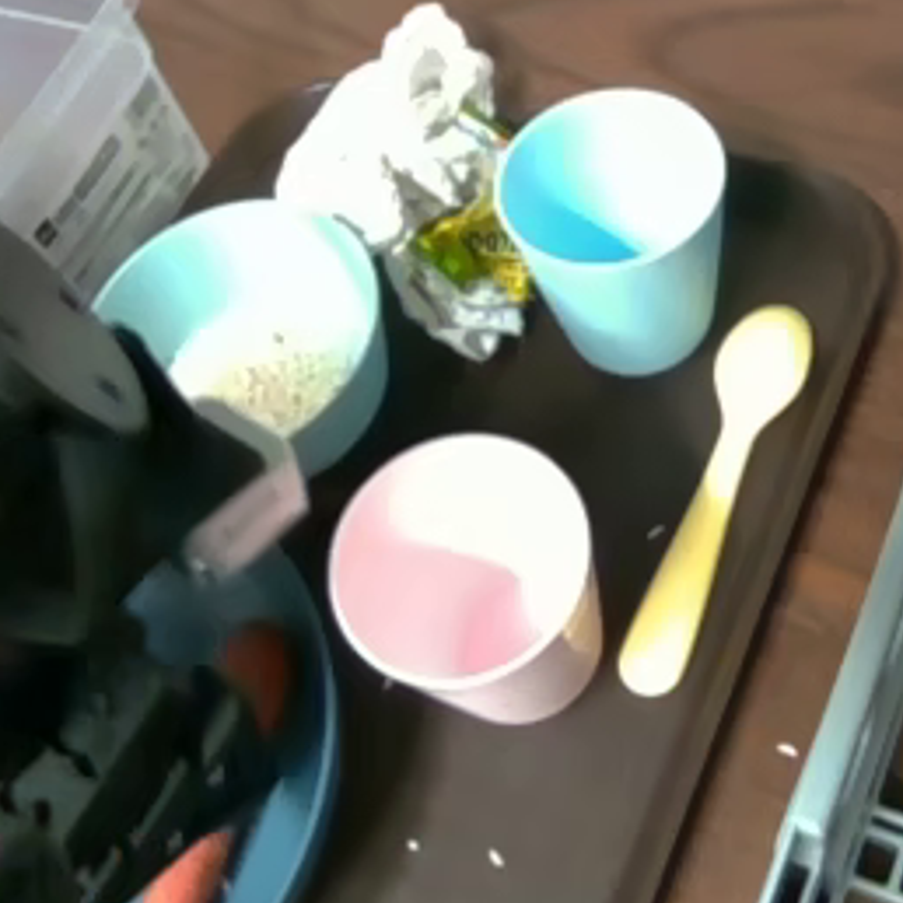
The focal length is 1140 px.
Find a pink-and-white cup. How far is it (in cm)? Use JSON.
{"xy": [467, 614], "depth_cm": 39.1}
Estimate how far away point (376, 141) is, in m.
0.46
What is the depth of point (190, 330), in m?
0.47
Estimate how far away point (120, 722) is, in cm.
28.4
